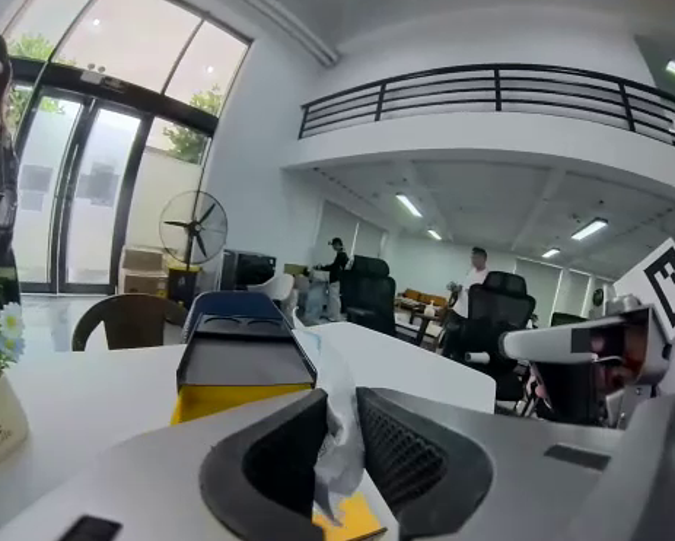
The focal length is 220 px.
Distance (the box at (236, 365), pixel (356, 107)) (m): 3.15
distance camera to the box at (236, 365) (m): 0.28
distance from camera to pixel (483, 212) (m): 3.29
